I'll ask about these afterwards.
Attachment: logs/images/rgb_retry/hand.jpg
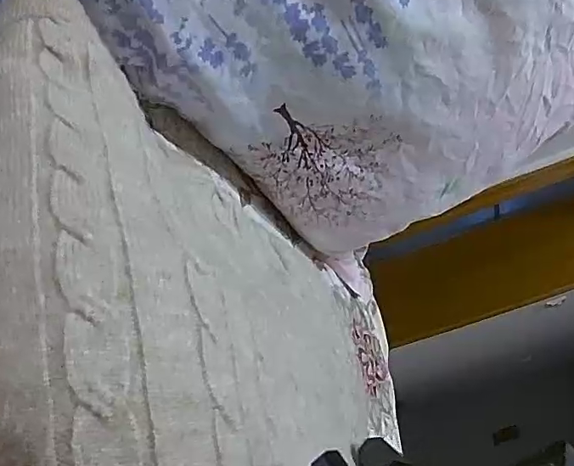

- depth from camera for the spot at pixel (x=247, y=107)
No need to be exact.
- 28 cm.
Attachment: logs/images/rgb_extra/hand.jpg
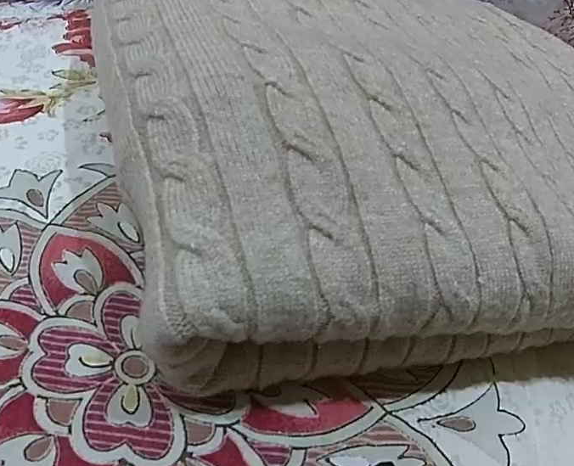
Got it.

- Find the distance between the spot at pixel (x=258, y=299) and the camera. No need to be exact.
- 10 cm.
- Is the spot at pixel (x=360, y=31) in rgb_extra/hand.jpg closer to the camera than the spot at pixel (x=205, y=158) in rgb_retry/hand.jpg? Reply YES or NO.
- YES.
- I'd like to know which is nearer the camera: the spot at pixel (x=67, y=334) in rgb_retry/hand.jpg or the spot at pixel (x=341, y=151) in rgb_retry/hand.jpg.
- The spot at pixel (x=67, y=334) in rgb_retry/hand.jpg.
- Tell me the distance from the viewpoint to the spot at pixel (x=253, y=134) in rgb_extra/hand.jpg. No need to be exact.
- 12 cm.
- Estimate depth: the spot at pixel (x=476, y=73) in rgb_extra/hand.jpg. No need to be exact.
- 17 cm.
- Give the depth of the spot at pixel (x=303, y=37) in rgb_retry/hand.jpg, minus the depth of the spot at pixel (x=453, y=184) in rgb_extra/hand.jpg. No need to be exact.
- 12 cm.
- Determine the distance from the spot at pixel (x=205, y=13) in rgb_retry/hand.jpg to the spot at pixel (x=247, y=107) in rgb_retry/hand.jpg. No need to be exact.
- 7 cm.
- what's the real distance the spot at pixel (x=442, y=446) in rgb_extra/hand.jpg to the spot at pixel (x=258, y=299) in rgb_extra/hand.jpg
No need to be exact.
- 7 cm.
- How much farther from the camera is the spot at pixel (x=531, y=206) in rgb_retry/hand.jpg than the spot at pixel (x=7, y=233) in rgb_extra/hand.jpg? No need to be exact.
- 161 cm.
